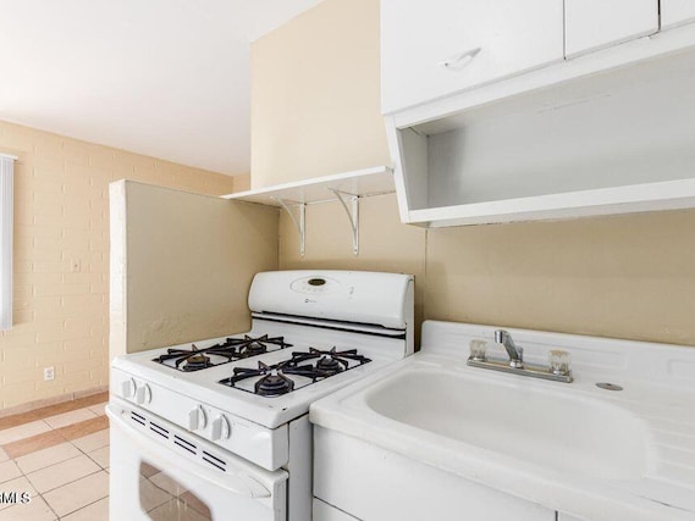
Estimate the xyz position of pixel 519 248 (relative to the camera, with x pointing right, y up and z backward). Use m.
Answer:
(0.57, 0.04, -1.20)

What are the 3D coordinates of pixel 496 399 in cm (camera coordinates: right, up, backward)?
(42, -40, -103)

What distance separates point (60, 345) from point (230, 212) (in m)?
2.76

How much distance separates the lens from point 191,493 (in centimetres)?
98

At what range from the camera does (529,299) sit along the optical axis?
1180mm

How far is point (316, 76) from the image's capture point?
165 cm

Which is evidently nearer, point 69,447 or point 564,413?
point 564,413

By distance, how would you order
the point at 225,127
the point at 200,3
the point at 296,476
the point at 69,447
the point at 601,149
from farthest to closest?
the point at 225,127 → the point at 69,447 → the point at 200,3 → the point at 601,149 → the point at 296,476

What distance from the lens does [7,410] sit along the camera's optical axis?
2.87 m

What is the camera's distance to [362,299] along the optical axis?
1.32 m

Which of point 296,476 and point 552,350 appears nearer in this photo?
point 296,476

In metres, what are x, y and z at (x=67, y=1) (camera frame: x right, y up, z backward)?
(-1.27, 1.17, -1.58)

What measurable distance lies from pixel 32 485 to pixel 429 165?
2741mm

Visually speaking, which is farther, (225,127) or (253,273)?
(225,127)

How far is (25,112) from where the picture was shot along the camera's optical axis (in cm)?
274

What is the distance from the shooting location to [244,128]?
3.22m

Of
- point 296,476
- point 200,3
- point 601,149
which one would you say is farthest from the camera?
point 200,3

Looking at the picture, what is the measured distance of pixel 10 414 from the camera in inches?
113

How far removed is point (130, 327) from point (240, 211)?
692 mm

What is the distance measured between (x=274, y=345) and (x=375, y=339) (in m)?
0.46

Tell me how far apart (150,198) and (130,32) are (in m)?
1.07

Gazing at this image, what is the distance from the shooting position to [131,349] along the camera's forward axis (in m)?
1.32

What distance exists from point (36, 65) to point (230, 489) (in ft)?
8.66
